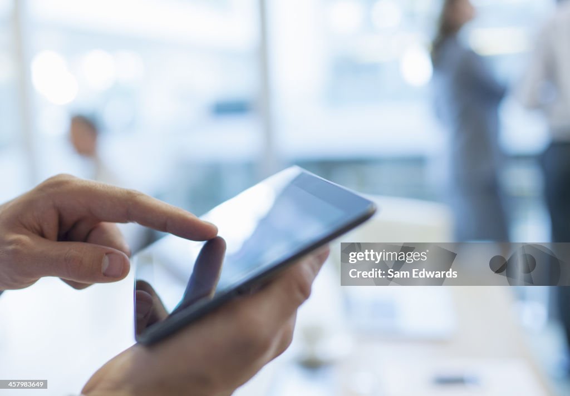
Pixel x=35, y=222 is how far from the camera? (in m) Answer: Estimated at 0.64 metres.
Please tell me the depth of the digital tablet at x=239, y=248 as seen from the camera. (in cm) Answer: Roughly 55 centimetres from the viewpoint.
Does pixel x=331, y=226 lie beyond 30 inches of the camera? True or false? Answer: False
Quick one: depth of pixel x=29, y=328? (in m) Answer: Maybe 0.70 metres.
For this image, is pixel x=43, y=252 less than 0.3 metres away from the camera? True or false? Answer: False
